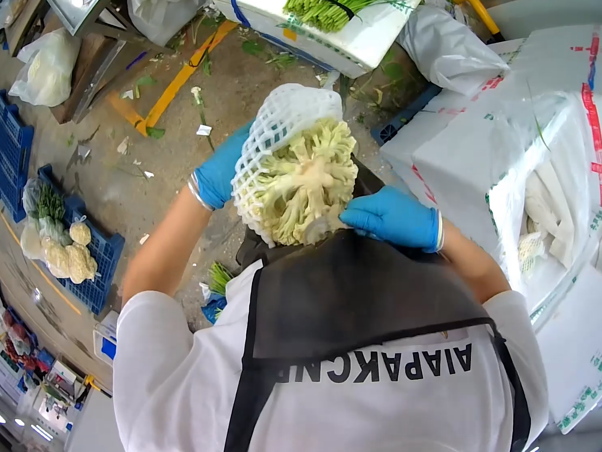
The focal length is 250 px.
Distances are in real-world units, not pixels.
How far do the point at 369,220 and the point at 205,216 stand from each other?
0.21 meters

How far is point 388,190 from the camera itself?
29.7 cm

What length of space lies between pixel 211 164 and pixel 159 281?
17.2 centimetres

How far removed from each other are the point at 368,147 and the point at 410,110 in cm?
32.4

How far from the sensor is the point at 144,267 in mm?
285

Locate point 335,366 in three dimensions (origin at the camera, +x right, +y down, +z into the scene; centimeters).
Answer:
(2.4, 9.8, 15.2)

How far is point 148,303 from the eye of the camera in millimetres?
236

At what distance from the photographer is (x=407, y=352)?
0.546 feet

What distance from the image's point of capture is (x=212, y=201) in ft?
0.99

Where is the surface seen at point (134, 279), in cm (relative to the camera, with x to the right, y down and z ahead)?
(-23.6, 7.7, 29.0)

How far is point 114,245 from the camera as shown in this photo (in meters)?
1.41

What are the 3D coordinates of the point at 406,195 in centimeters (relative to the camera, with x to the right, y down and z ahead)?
(13.1, -3.8, 28.9)

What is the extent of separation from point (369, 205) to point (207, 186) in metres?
0.20

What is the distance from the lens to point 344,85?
118.0cm

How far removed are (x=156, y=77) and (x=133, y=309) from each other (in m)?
1.46

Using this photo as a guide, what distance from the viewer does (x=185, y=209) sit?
28.6 cm

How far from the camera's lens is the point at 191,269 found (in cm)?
165.3
